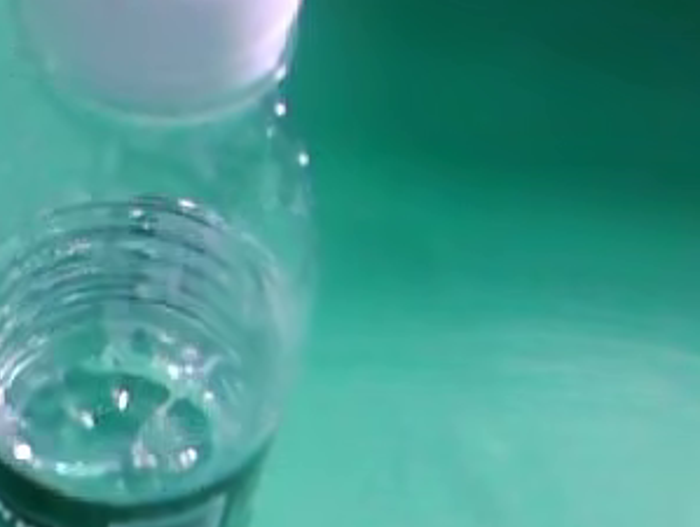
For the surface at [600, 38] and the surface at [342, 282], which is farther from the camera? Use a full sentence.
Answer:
Of the surface at [600, 38] and the surface at [342, 282], the more remote from the camera is the surface at [600, 38].
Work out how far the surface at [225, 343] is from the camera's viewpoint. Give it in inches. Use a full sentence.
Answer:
The z-distance from the camera to the surface at [225, 343] is 6.8 inches.
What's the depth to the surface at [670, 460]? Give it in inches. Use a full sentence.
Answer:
The depth of the surface at [670, 460] is 12.2 inches.
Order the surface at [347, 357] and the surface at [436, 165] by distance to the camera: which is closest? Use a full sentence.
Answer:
Of the surface at [347, 357] and the surface at [436, 165], the one in front from the camera's view is the surface at [347, 357].
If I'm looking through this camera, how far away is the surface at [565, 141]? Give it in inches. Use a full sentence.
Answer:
The distance between the lens and the surface at [565, 141] is 14.7 inches.
